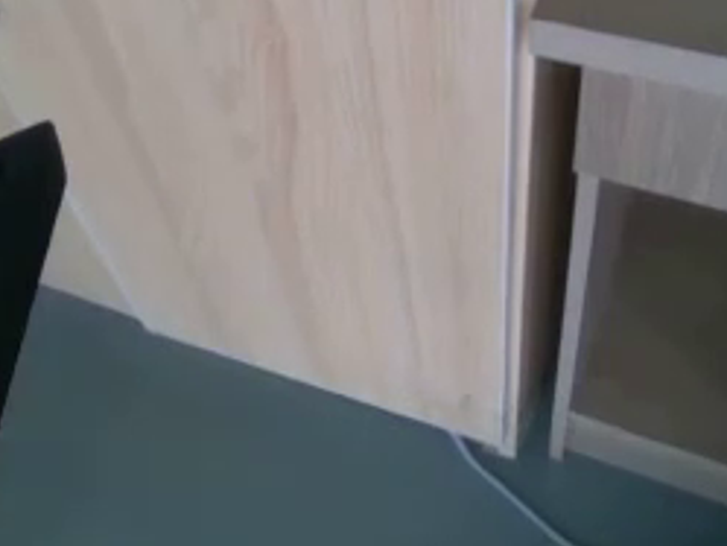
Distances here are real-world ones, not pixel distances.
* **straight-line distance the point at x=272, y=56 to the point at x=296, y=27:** 3.9 centimeters
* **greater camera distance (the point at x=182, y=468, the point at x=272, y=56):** The point at x=182, y=468
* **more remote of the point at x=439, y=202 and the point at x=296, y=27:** The point at x=439, y=202
